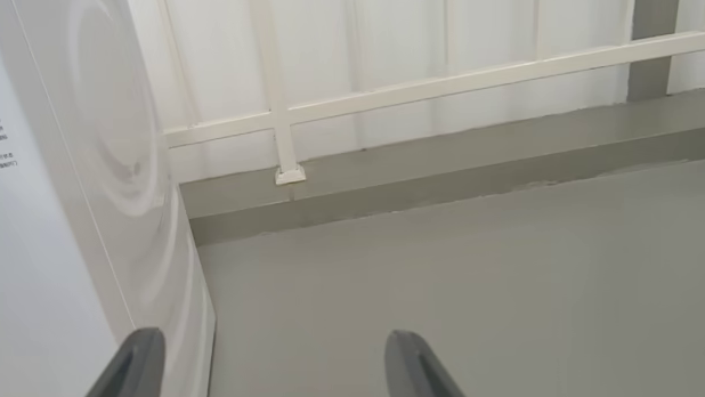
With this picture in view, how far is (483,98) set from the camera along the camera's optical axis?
1591 mm

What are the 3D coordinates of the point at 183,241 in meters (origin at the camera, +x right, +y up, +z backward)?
(-0.268, -0.064, -0.860)

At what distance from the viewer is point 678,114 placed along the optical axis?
1.53 m

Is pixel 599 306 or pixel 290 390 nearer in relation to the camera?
pixel 290 390

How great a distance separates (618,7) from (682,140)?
34.3cm

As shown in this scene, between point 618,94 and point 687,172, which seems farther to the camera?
point 618,94

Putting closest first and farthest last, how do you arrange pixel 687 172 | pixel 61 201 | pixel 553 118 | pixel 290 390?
pixel 61 201
pixel 290 390
pixel 687 172
pixel 553 118

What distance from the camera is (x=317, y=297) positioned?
105.9cm

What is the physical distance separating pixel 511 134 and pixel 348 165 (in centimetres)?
41.7

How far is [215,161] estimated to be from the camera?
151.0 centimetres

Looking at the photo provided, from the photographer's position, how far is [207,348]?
87.9 cm

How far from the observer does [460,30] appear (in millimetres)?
1459

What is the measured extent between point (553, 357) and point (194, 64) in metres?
1.06

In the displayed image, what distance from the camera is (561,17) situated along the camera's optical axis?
148.7 centimetres

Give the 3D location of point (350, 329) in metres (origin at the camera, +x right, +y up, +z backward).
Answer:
(-0.004, -0.222, -0.953)

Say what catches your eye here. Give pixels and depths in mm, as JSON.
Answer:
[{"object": "white railing", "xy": [500, 67], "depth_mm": 1463}]

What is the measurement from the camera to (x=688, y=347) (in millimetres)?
836

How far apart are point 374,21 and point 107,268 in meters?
1.09
